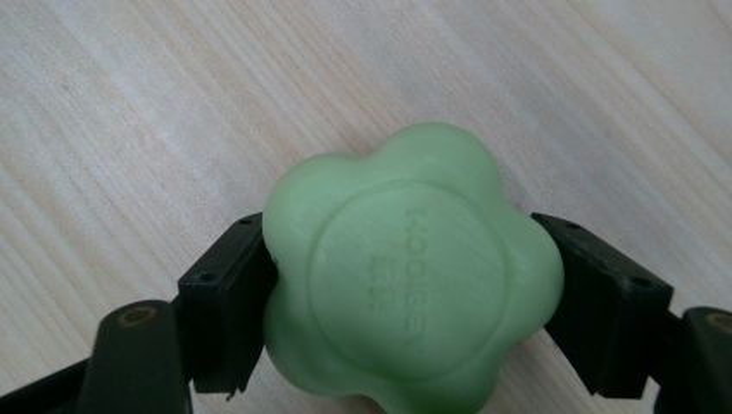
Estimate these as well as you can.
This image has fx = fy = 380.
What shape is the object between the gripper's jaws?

A rounded flower shape

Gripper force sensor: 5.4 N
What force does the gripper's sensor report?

5.4 N

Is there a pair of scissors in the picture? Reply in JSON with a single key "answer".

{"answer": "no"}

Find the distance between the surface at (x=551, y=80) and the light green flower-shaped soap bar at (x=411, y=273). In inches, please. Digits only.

3.0

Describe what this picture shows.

A black two-jaw gripper holds a light green, flower-shaped object with raised lettering on it above a pale wood-grain surface.

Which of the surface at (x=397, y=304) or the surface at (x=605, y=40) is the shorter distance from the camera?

surface at (x=397, y=304)

